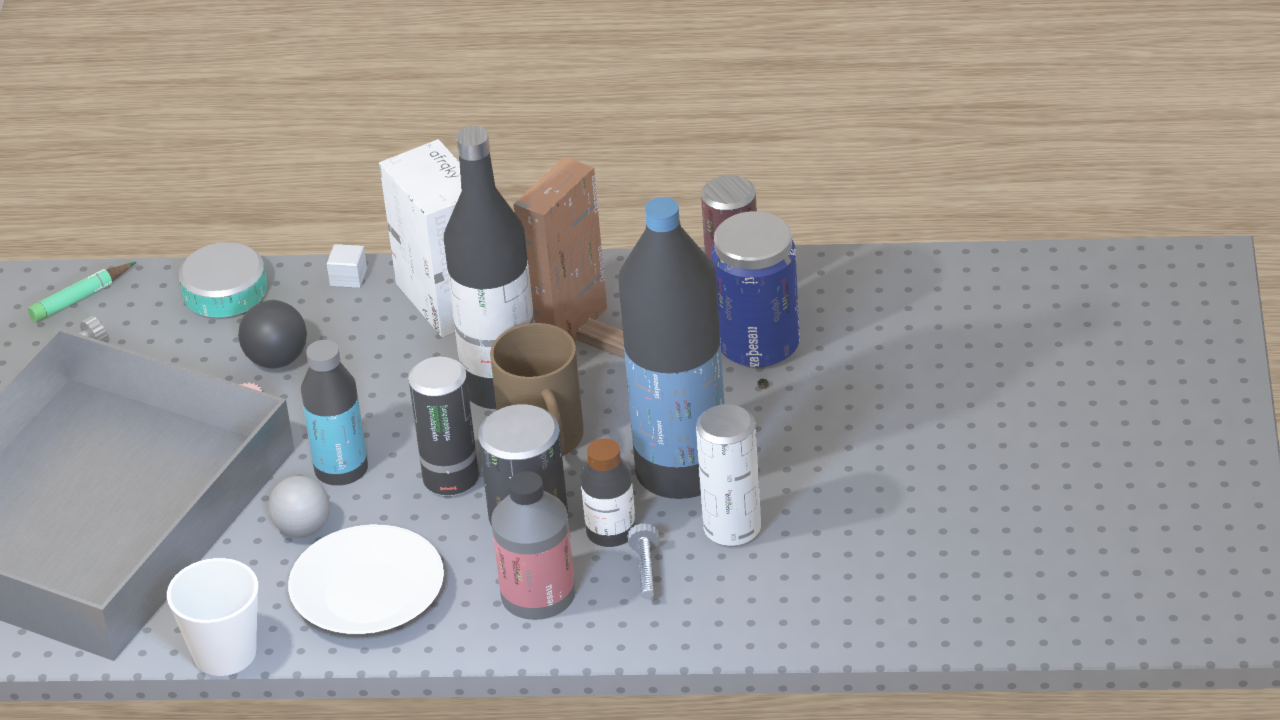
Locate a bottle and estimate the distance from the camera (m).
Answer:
(607,494), 3.311 m

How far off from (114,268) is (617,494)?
0.67 meters

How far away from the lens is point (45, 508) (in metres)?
3.44

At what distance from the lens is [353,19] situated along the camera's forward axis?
5.20 metres

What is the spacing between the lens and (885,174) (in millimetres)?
4852

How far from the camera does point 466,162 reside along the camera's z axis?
10.973 feet

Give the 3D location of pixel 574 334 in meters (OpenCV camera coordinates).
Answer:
(-0.064, -0.025, 3.572)

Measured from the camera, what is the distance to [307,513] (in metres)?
3.35

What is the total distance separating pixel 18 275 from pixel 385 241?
3.748 ft

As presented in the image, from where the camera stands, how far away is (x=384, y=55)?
5.13 metres

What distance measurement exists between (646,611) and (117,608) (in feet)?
1.55

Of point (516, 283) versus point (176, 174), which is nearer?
point (516, 283)

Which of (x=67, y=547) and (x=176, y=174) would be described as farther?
(x=176, y=174)

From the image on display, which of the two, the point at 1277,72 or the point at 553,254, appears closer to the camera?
the point at 553,254

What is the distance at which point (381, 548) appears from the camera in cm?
335.6

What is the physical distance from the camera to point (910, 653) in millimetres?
3226

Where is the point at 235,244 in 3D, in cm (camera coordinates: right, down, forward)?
(-40.6, -11.6, 367.0)

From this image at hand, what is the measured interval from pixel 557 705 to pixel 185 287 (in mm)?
786
